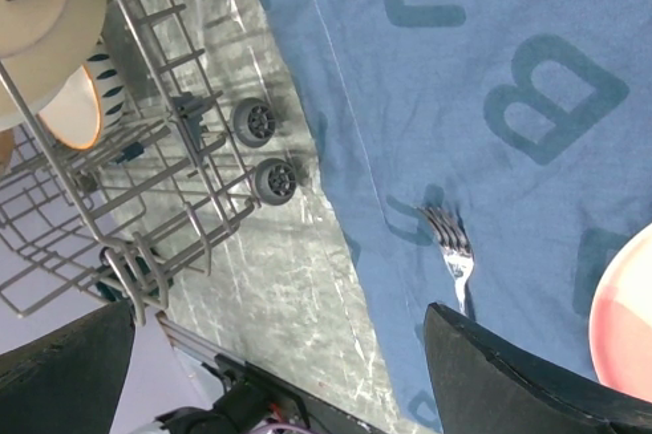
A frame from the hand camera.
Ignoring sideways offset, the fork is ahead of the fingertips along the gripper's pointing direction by 5.0 inches.
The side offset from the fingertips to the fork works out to 4.0 inches right.
